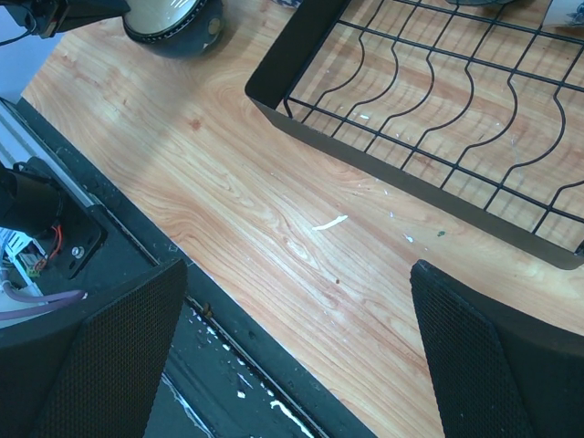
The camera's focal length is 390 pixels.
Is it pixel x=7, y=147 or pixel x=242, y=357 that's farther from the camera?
pixel x=7, y=147
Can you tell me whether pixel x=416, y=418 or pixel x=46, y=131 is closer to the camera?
pixel x=416, y=418
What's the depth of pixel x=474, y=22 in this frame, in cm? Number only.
33.9
